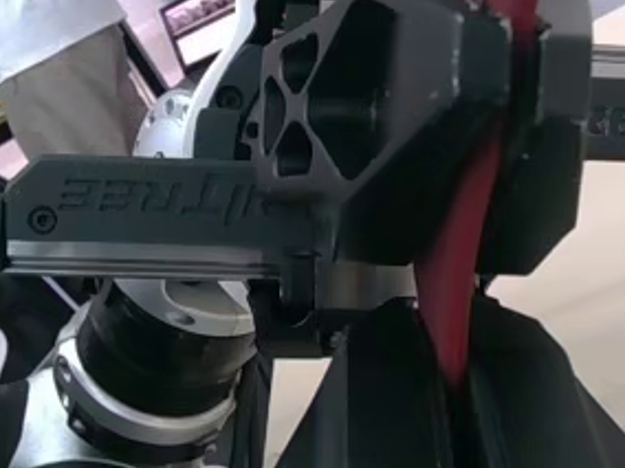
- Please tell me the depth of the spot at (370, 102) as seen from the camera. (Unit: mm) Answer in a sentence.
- The camera is 86 millimetres from the spot at (370, 102).
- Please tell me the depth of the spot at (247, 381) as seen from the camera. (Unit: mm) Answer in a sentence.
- The camera is 315 millimetres from the spot at (247, 381).
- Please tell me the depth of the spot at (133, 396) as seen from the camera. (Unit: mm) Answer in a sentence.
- The camera is 284 millimetres from the spot at (133, 396).
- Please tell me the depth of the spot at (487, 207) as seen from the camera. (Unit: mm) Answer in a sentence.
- The camera is 75 millimetres from the spot at (487, 207).
